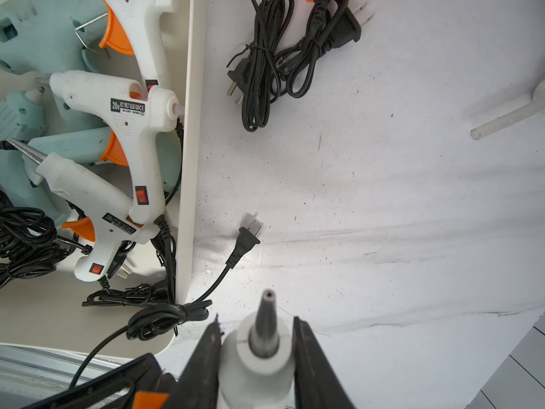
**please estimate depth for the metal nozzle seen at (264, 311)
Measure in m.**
Roughly 0.076 m from the viewpoint.

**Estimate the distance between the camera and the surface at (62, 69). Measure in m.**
Depth: 0.183 m.

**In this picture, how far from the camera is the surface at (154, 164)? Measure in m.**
It's roughly 0.190 m from the lens.

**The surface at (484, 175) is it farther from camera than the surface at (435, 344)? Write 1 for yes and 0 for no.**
0

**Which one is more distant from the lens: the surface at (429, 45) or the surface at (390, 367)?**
The surface at (390, 367), it's more distant.

